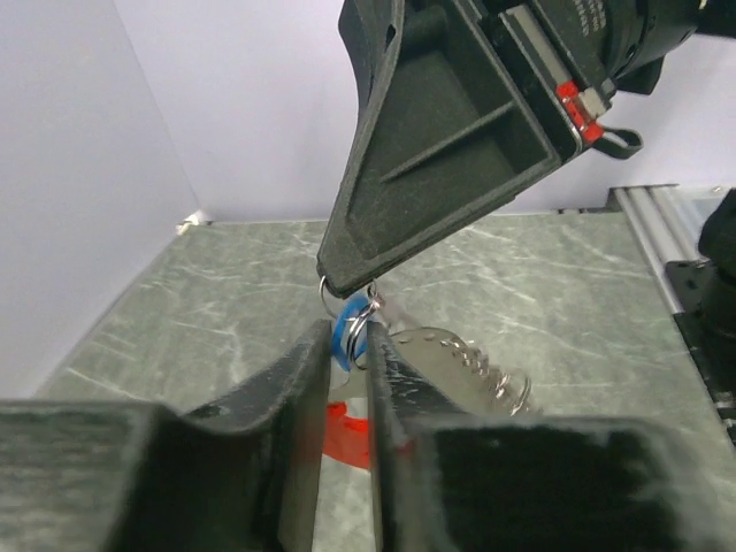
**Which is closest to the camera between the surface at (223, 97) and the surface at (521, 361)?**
the surface at (521, 361)

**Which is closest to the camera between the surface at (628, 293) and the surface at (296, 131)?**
the surface at (628, 293)

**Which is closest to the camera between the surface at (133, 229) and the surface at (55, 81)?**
the surface at (55, 81)

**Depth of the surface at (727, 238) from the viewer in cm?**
38.4 cm

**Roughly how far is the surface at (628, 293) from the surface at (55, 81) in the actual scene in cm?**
74.7 cm

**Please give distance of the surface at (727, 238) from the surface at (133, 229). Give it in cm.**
74.9 cm

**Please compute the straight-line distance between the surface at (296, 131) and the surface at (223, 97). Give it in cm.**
12.4 cm

